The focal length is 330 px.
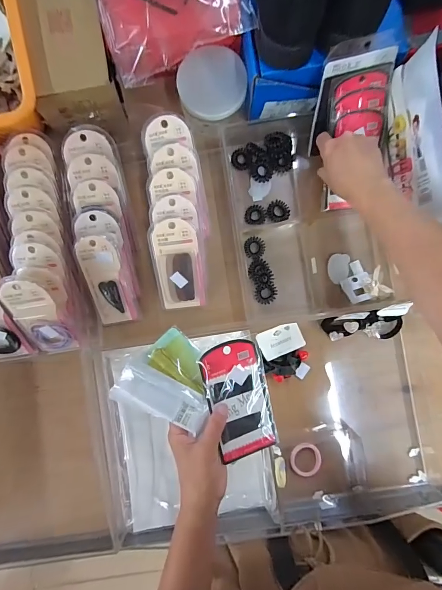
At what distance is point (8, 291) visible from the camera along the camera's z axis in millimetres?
420

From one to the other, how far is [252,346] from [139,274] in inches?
8.91

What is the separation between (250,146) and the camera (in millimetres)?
507

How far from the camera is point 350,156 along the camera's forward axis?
40.9cm

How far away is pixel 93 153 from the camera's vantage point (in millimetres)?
461

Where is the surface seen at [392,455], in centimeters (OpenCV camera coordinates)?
(26.9, 25.2, 52.3)

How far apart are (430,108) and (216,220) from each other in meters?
0.30

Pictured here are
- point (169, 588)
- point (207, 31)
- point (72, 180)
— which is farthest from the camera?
point (72, 180)

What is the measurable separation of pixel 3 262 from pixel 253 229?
0.37 m

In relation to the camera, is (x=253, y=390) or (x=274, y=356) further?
(x=274, y=356)

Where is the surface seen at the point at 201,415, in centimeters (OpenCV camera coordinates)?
(-2.2, 13.9, 38.2)

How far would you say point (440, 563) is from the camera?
15.44 inches

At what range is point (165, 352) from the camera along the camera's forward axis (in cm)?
38.2

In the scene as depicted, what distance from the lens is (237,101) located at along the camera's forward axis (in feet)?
1.54

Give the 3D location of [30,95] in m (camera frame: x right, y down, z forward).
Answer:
(-0.235, -0.246, 0.410)

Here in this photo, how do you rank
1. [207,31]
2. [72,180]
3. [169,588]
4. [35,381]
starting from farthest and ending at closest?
[35,381]
[72,180]
[207,31]
[169,588]

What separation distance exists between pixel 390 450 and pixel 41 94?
701mm

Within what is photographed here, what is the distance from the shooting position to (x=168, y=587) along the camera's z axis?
331mm

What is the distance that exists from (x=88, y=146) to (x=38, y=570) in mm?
1656

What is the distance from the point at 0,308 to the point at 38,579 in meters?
1.47

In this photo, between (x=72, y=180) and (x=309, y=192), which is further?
(x=309, y=192)

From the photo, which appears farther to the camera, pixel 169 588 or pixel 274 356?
pixel 274 356

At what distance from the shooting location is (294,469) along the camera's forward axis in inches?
19.97
